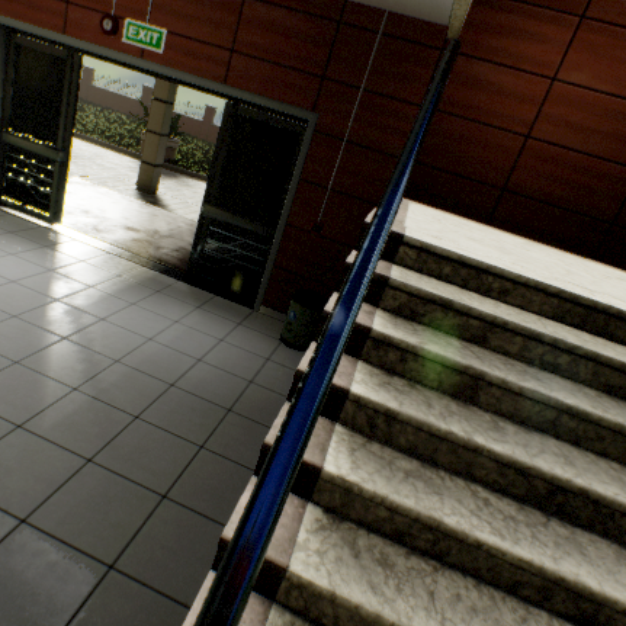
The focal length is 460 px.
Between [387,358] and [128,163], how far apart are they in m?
15.0

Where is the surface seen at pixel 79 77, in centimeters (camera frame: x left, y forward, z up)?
(283, 531, 284)

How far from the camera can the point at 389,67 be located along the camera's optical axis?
4421 mm

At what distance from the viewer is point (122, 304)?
4549 mm

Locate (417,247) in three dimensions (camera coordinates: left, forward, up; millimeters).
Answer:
(-552, 2535, 355)

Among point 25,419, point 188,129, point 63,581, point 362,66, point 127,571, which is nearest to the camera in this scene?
point 63,581

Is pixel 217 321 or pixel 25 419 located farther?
pixel 217 321

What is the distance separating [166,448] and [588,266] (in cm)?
355

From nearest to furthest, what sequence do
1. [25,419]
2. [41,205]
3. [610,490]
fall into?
[610,490] → [25,419] → [41,205]

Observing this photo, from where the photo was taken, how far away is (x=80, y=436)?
2.82 meters

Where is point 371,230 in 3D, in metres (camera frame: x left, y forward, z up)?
(-0.16, 1.34, 0.24)

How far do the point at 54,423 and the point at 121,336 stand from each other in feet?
4.16

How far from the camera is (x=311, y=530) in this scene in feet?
5.35

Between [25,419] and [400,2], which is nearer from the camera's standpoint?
[25,419]

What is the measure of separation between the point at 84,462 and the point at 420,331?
2039 millimetres

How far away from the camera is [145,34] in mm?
4750

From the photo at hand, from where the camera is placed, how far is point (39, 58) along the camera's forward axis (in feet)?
17.5

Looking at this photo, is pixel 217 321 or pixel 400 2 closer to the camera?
pixel 400 2

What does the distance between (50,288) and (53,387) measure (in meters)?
1.64

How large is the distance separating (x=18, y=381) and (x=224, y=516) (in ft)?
5.62

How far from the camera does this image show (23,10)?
4.94 meters

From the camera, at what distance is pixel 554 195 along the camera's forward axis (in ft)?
14.7

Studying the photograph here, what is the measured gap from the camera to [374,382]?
2009 millimetres
